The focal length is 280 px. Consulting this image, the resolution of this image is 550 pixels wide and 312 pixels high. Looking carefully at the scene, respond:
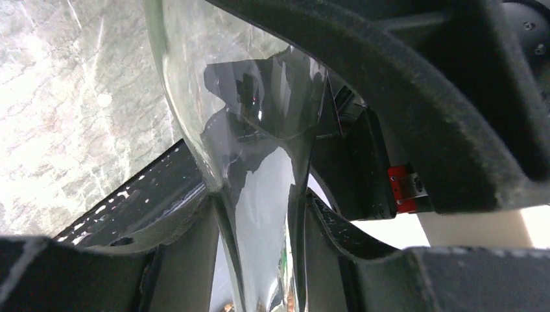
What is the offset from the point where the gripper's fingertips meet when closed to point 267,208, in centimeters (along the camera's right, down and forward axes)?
(0.3, 0.2, -4.2)

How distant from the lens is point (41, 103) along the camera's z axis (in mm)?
179

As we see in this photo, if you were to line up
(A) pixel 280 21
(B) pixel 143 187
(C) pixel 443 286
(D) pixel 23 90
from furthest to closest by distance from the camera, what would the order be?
1. (B) pixel 143 187
2. (D) pixel 23 90
3. (A) pixel 280 21
4. (C) pixel 443 286

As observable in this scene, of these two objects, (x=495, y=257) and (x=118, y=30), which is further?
(x=118, y=30)

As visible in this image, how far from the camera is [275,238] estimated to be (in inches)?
4.23

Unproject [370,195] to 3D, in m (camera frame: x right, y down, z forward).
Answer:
(0.049, 0.019, 0.142)

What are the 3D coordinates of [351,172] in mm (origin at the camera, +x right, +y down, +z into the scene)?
(44, 8, 160)

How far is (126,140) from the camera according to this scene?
23.2cm

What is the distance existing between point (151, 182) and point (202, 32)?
0.695ft

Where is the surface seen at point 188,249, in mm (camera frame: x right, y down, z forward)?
(-25, 27, 82)

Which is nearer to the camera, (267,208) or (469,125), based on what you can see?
(469,125)

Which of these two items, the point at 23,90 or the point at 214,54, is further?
the point at 23,90

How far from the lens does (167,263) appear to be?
0.214ft

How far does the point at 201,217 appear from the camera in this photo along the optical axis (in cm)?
9.7

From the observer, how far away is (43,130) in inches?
7.37

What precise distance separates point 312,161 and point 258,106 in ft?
0.231

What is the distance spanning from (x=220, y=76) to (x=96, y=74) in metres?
0.149

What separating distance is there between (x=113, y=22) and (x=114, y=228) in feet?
0.601

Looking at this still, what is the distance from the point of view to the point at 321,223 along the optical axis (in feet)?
0.304

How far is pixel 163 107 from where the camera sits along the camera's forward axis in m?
0.241

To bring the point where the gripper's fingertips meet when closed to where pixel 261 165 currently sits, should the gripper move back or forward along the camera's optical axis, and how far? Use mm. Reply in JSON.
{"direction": "back", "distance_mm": 48}

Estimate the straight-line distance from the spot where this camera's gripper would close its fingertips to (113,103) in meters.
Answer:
0.143

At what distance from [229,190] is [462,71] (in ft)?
0.257

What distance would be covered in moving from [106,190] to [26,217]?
55mm

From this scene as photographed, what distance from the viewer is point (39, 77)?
0.172 metres

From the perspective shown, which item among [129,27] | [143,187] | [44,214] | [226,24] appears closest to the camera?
[226,24]

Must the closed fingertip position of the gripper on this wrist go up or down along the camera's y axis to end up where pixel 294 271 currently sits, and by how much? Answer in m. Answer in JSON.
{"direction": "down", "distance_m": 0.026}
